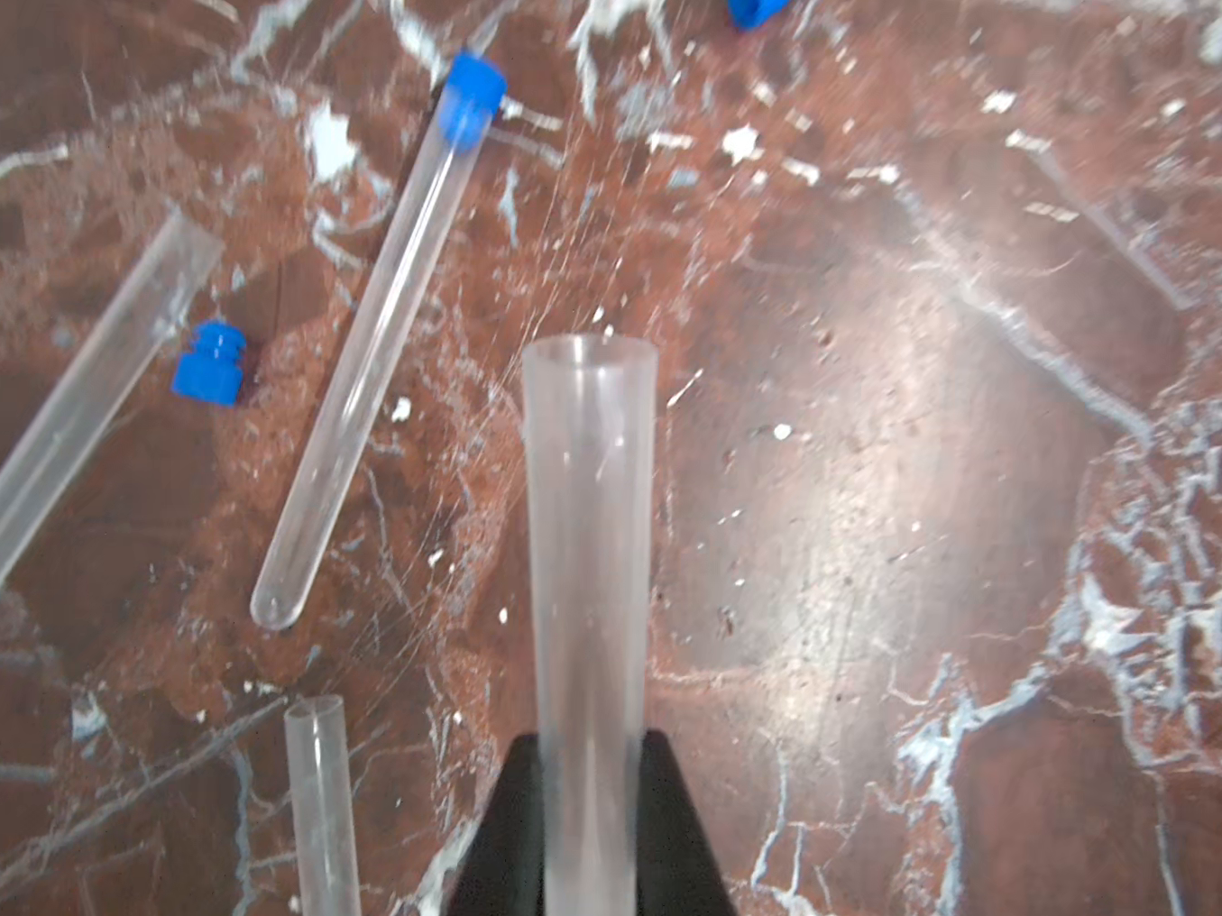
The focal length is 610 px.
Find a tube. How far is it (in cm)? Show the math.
Pixel: (146, 308)
Endpoints: (13, 448), (67, 484)
Apparent size = sqrt((67 - 13)**2 + (484 - 448)**2) = 65 px
True size ~ 1.8 cm
Depth = focal length * true size / apparent size = 610 * 1.8 / 65 = 16.9 cm
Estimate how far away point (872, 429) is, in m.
0.184
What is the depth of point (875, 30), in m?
0.188
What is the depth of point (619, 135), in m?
0.185
